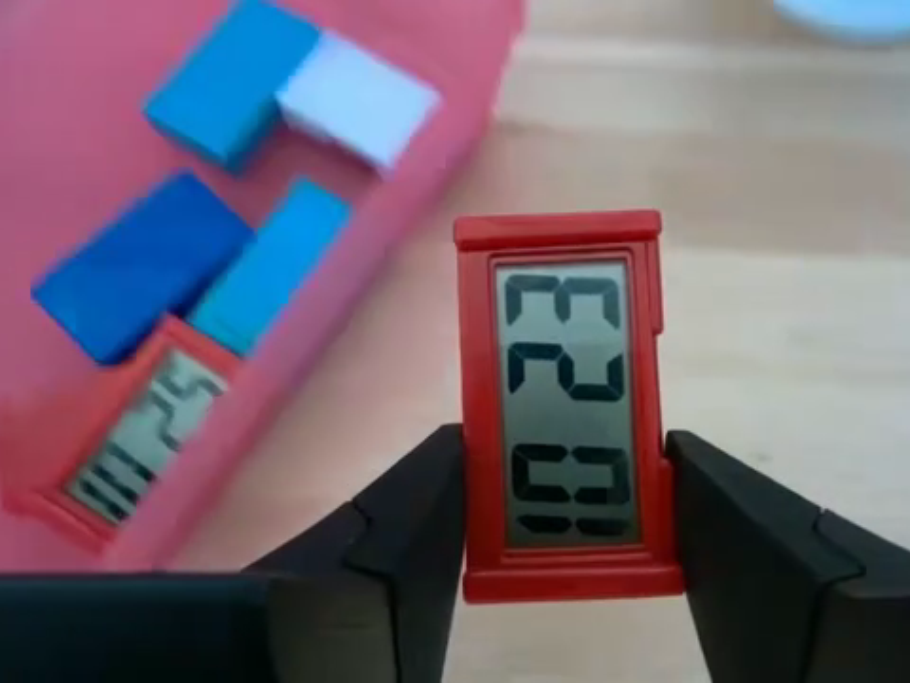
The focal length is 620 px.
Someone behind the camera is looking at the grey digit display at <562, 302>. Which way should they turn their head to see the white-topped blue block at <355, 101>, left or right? left
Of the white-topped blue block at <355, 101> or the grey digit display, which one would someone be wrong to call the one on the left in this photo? the grey digit display
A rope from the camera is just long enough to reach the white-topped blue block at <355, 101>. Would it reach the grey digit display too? yes
